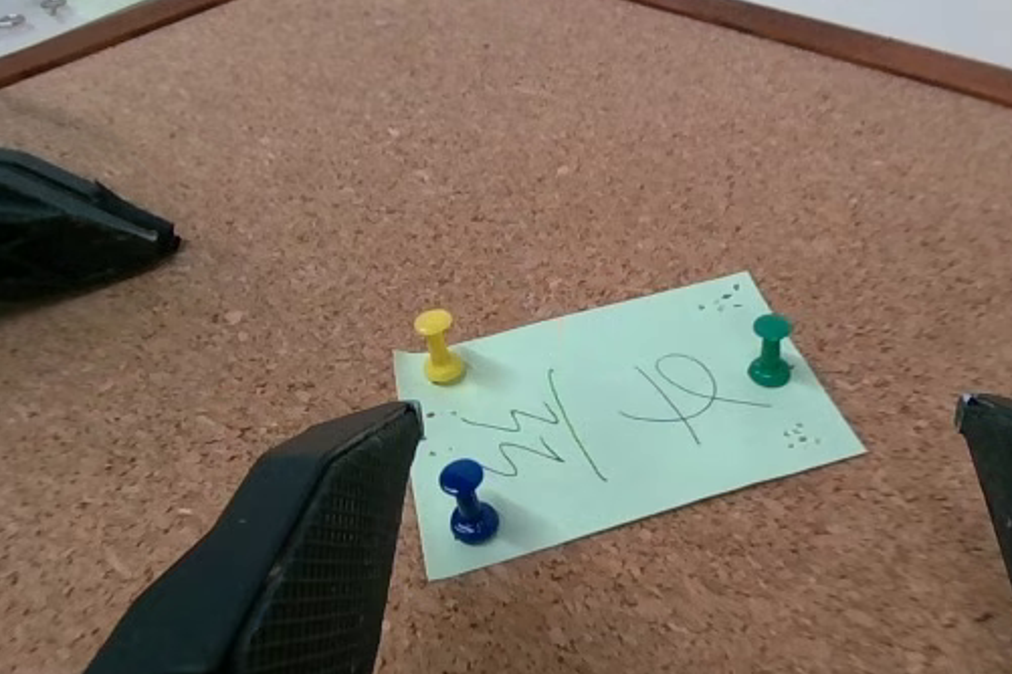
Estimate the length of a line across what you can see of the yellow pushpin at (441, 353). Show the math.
Real span: about 1.4 cm
Opposite edges: (430, 308), (448, 383)
Apparent span = sqrt((448 - 430)^2 + (383 - 308)^2) = 77 px
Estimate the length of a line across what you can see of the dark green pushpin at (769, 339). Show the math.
Real span: about 1.4 cm
Opposite edges: (769, 313), (769, 386)
Apparent span = 386 - 313 = 73 px
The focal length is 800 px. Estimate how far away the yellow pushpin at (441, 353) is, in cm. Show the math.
Distance from the camera = focal length * real span / apparent span = 800 * 1.4 / 77 = 14.5 cm
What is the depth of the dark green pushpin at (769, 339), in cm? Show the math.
Distance from the camera = focal length * real span / apparent span = 800 * 1.4 / 73 = 15.3 cm
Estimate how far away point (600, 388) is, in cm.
14.7
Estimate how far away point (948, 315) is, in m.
0.16
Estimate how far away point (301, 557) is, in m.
0.07
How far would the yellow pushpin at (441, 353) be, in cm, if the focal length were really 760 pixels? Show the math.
Distance from the camera = focal length * real span / apparent span = 760 * 1.4 / 77 = 13.8 cm
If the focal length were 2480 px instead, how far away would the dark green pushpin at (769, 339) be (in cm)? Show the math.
Distance from the camera = focal length * real span / apparent span = 2480 * 1.4 / 73 = 47.6 cm
